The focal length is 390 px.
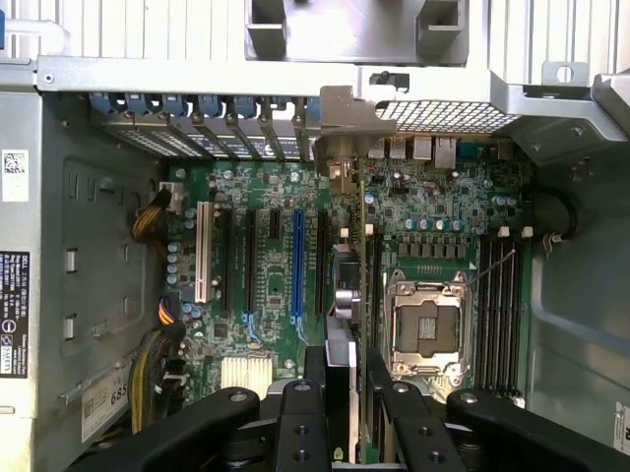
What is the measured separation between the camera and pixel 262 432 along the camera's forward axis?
4.03 inches

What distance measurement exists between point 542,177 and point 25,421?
15.54 inches

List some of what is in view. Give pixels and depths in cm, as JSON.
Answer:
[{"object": "gpu", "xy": [340, 329], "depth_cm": 15.7}]

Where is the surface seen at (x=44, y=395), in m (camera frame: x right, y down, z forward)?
(-0.145, 0.083, 0.205)

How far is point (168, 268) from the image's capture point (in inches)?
13.09

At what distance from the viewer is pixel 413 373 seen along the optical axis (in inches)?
13.38

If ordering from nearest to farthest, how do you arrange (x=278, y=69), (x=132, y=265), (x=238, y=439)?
(x=238, y=439) → (x=278, y=69) → (x=132, y=265)

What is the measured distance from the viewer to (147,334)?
27.0 centimetres

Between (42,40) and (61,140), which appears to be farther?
(42,40)

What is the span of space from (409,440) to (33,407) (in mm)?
208

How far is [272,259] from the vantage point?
13.37 inches

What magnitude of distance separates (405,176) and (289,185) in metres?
0.098

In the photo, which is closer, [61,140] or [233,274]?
[61,140]

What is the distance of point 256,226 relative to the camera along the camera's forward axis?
33.7 centimetres

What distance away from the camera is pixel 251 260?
13.26 inches

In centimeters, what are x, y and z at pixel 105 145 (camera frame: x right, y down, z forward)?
(-13.6, -6.2, 25.0)

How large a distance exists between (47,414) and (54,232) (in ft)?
0.325

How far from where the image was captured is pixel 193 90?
191 mm
